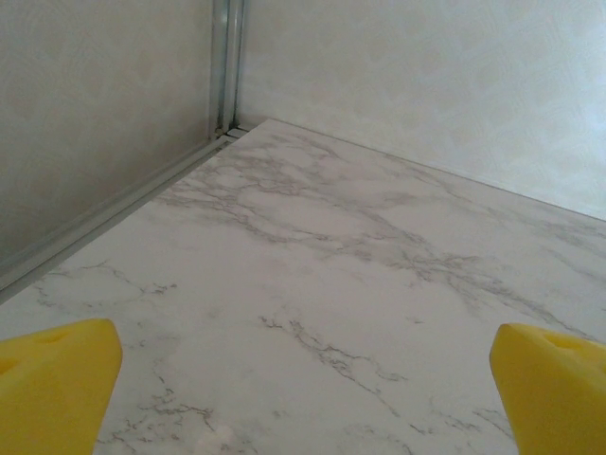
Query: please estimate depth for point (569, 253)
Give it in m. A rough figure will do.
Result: Its depth is about 0.37 m.
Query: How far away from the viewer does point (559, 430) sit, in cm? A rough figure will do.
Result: Somewhere near 7 cm.
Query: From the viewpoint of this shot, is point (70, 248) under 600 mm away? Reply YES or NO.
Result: YES
